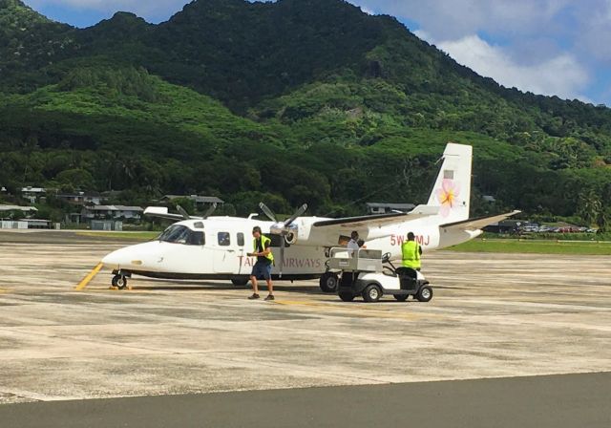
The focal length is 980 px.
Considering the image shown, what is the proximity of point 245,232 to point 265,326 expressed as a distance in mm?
11880

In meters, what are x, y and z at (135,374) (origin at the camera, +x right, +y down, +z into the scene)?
(-2.18, 2.05, 12.59)

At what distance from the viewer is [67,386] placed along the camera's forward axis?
1153 cm

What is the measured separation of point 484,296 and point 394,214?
12.5ft

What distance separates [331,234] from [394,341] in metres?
15.3

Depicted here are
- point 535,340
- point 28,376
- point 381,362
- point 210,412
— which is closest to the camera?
point 210,412

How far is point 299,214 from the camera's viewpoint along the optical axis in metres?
31.5

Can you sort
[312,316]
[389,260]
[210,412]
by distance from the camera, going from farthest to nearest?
[389,260] > [312,316] > [210,412]

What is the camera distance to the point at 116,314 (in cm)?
2077

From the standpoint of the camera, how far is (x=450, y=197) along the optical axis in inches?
1412

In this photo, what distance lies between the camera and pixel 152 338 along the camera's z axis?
54.5ft

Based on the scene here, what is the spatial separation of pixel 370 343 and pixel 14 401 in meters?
7.49

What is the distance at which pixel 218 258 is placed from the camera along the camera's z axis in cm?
3028

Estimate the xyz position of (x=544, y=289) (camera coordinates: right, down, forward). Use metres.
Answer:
(8.55, 2.71, 35.12)

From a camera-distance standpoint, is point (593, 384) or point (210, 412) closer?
point (210, 412)

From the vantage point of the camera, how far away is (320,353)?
15289 mm

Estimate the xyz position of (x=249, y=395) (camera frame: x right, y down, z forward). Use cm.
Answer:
(-64, 208, 1130)

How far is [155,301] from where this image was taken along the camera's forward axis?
24.8 metres

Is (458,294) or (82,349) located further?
(458,294)

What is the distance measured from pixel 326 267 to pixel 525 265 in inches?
1190

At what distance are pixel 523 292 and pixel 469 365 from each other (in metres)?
19.5

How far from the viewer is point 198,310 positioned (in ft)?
73.5

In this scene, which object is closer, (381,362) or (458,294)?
(381,362)
